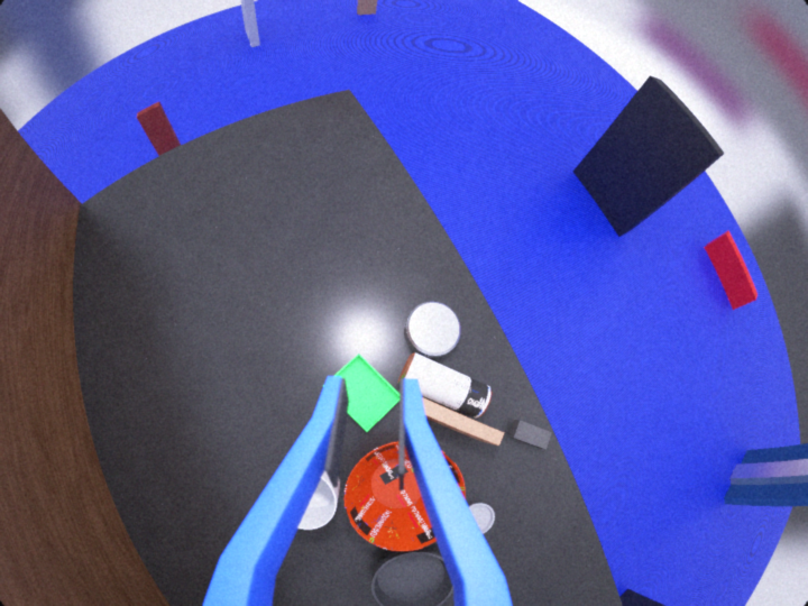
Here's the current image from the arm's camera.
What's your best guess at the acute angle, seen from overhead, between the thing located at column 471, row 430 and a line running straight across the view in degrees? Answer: Roughly 25 deg.
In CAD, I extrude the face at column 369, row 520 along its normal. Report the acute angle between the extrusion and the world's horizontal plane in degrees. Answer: Roughly 24 deg.
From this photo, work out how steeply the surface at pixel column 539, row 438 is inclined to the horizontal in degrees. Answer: Roughly 1 deg.
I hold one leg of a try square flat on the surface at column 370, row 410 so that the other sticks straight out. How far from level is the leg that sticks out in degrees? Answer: Roughly 90 deg.
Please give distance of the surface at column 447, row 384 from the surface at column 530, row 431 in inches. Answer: Roughly 6.8 inches.
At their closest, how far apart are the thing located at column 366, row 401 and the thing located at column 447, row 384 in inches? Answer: Roughly 0.4 inches.
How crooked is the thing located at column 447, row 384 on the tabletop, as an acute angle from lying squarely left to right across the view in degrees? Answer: Roughly 24 deg.
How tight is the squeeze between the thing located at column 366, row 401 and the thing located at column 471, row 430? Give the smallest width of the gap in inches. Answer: Roughly 0.7 inches.
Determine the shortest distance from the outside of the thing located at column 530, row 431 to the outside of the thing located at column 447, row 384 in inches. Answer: Roughly 2.8 inches.
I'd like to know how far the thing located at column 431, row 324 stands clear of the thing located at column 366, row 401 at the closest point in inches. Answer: Roughly 2.5 inches.
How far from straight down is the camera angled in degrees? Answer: Roughly 21 deg.
